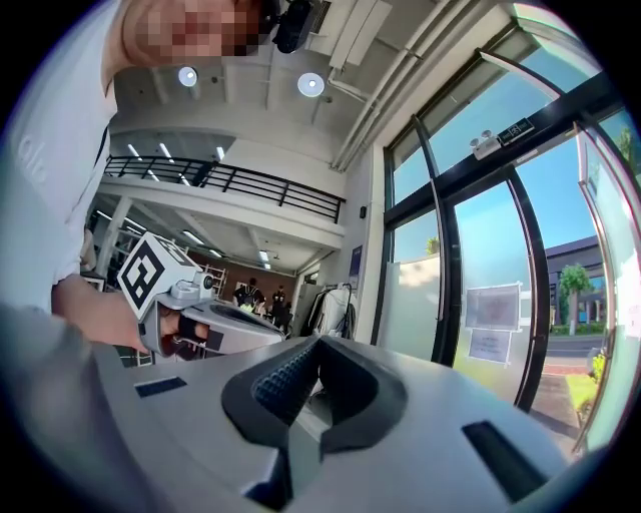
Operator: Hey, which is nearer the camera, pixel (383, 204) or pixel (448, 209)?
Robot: pixel (448, 209)
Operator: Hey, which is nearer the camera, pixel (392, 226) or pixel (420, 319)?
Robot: pixel (420, 319)
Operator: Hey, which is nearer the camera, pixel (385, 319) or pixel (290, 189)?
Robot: pixel (385, 319)
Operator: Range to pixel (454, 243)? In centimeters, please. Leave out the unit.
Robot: 111
